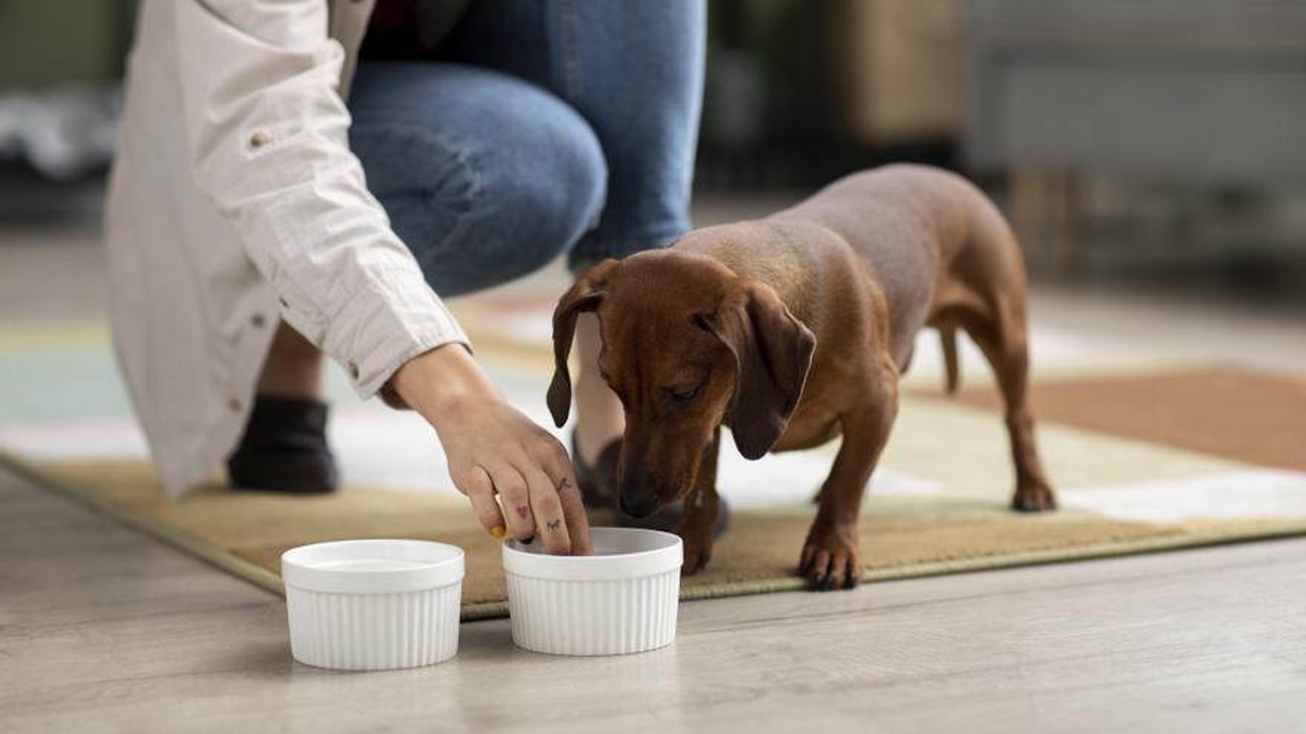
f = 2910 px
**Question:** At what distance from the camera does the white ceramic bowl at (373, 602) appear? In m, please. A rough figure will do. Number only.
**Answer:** 1.52

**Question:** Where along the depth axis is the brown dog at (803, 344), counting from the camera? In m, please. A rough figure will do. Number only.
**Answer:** 1.59

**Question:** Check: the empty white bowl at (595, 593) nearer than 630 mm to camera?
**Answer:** no

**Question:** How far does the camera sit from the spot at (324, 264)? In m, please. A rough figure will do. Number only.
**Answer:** 1.60

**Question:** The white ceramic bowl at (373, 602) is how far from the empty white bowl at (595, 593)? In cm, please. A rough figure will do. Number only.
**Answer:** 12

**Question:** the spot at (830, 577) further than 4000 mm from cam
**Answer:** no

